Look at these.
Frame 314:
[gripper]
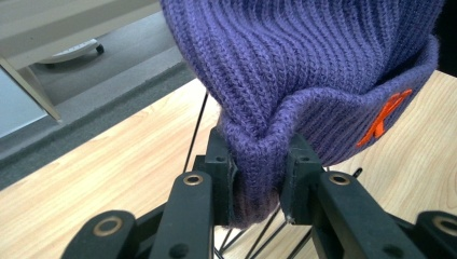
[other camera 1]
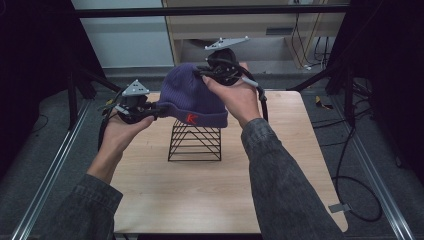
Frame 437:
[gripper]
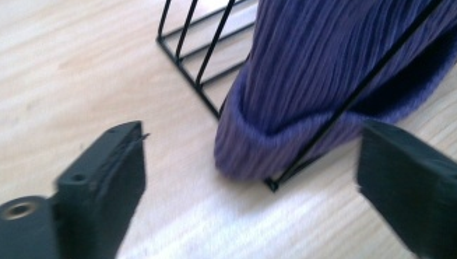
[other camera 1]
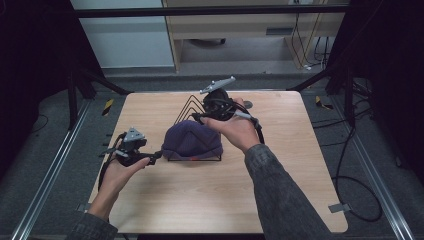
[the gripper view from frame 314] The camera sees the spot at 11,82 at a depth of 1029 mm.
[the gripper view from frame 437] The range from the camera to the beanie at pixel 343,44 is 129 mm.
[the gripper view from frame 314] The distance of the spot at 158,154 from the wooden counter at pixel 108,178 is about 84 mm.
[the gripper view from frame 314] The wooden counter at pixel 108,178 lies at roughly 364 mm from the camera.
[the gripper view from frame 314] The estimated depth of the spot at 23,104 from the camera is 1105 mm.
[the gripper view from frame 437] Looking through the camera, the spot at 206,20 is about 269 mm away.
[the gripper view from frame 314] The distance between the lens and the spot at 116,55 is 1610 mm.
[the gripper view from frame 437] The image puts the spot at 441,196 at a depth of 67 mm.
